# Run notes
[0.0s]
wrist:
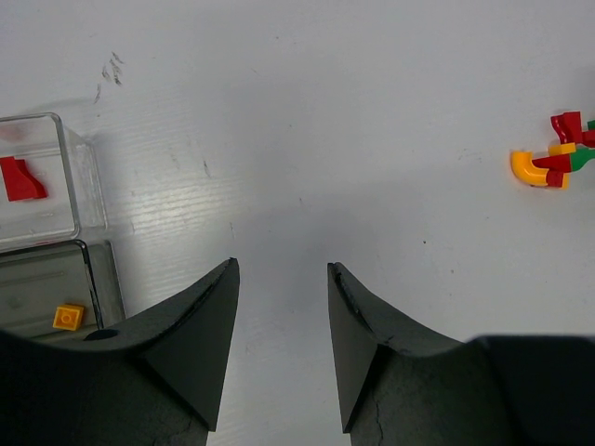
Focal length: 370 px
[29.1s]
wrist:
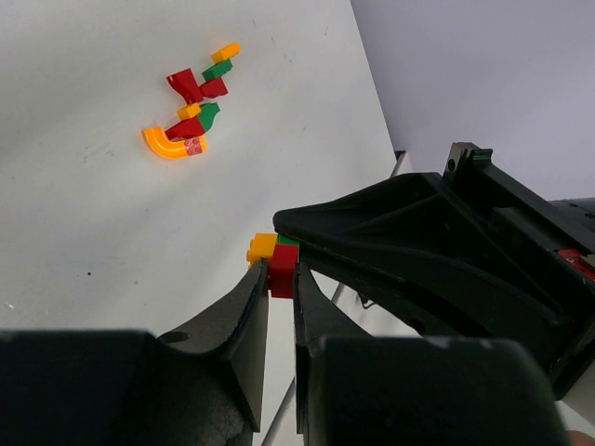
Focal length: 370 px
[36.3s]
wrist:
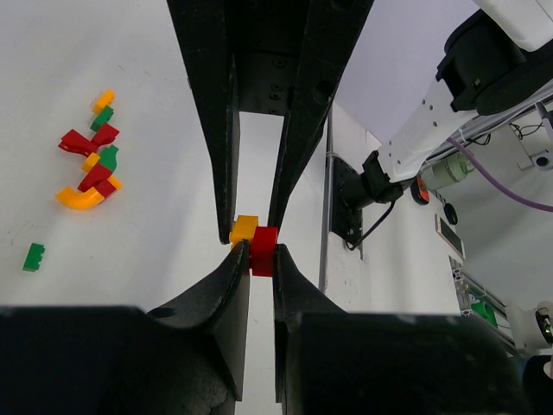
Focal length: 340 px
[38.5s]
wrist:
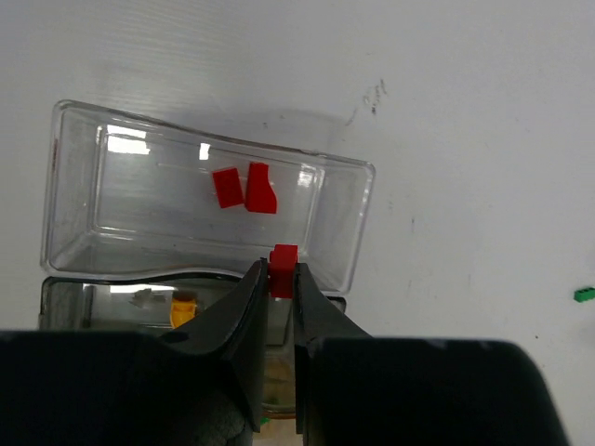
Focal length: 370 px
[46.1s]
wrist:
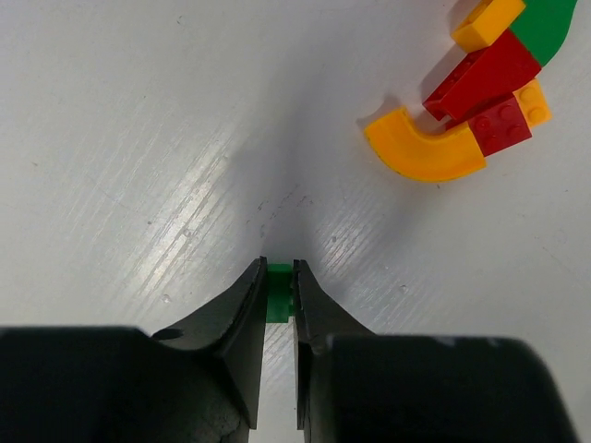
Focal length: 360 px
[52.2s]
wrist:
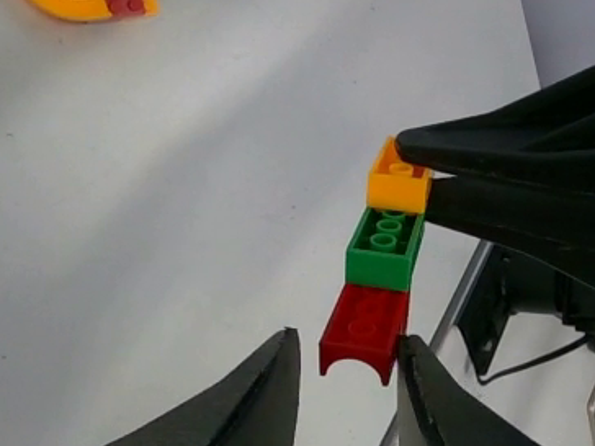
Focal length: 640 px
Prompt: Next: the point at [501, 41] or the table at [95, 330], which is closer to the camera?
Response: the table at [95, 330]

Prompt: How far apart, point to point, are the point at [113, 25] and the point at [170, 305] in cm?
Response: approximately 12.8 centimetres

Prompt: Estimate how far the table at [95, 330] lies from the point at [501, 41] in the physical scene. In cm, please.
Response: approximately 50.9 centimetres

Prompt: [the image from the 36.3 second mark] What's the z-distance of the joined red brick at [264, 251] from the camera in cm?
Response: approximately 14.1 centimetres

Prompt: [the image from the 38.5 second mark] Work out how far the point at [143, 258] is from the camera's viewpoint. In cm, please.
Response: approximately 24.1 centimetres

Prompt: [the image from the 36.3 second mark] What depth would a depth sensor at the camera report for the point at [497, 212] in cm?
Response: approximately 125.9 centimetres

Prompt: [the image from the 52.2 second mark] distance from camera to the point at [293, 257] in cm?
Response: approximately 38.5 centimetres

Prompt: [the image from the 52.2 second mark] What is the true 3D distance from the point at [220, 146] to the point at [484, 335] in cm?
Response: approximately 35.3 centimetres

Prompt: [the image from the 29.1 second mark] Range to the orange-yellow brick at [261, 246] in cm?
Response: approximately 15.2 centimetres

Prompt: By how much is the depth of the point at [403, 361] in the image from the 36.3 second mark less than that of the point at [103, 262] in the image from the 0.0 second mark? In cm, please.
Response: 23.2 centimetres

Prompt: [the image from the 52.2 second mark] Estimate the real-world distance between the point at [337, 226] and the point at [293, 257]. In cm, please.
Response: approximately 4.8 centimetres

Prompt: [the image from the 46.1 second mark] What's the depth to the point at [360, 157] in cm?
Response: approximately 13.9 centimetres

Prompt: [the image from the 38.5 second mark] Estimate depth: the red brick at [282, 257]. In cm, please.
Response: approximately 14.5 centimetres

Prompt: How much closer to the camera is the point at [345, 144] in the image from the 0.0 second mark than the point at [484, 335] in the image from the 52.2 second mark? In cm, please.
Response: 25.3 centimetres

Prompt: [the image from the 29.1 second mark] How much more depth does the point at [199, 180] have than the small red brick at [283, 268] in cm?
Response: approximately 23.1 centimetres

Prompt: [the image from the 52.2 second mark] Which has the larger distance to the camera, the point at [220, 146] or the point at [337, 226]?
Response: the point at [337, 226]

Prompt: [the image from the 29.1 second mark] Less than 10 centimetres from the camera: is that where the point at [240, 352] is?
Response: yes

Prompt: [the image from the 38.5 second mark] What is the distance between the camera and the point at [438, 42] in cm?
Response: approximately 26.9 centimetres

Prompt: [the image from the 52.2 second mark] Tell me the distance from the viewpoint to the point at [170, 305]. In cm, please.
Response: approximately 31.4 centimetres

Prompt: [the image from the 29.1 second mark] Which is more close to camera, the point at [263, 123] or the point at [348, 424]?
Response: the point at [348, 424]

